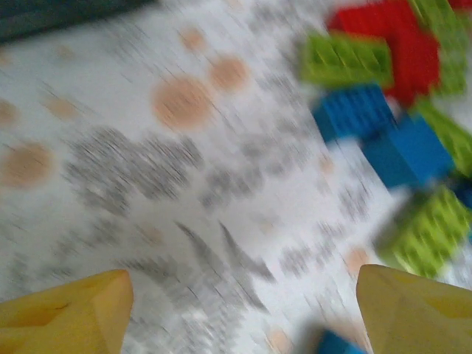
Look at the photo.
(1) Quick one: fingertip distance to the blue lego located at x=408, y=156?
Solution: Something like 0.148 m.
(2) What left/right and up/down correction puts the blue brick located at x=333, y=339 dead ahead of the jaws?
Solution: That's 0.056 m to the right and 0.094 m down.
(3) In order to align with the red lego located at x=380, y=18, should the arm translate left or right?
Solution: Looks like right.
(4) What's the vertical misalignment between the gripper heading and the red lego located at x=380, y=18, seen in the wrist cam?
Solution: That's 0.086 m up, gripper frame.
